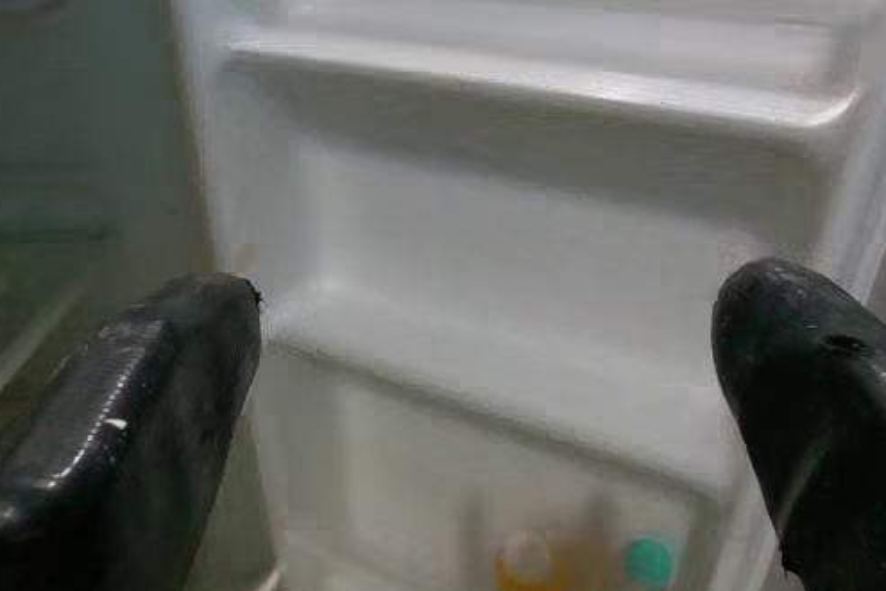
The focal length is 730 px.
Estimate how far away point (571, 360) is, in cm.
44.5
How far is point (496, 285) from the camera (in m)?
0.457
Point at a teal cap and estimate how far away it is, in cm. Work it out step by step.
Pixel: (647, 565)
Endpoints: (625, 565), (672, 565)
Apparent size = 672 − 625 = 47 px
Real size ≈ 3.0 cm
Depth = focal length × real size / apparent size = 730 × 3.0 / 47 = 46.6 cm
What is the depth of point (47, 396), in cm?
6.6
